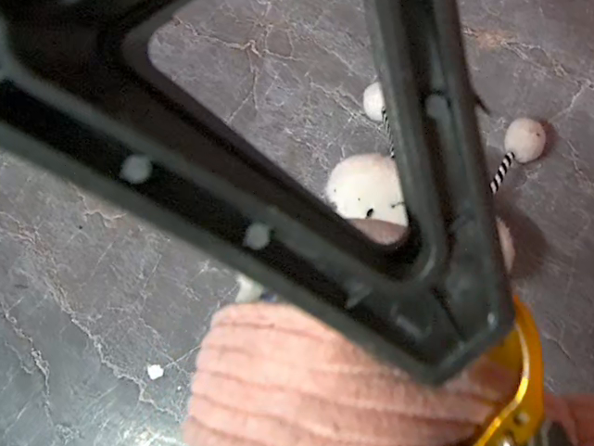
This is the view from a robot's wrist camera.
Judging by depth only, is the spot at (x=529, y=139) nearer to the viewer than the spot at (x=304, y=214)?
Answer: no
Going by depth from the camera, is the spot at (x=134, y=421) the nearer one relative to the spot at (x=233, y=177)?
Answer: no
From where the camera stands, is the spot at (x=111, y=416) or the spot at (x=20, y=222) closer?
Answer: spot at (x=111, y=416)
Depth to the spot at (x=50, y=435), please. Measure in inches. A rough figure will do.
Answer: 14
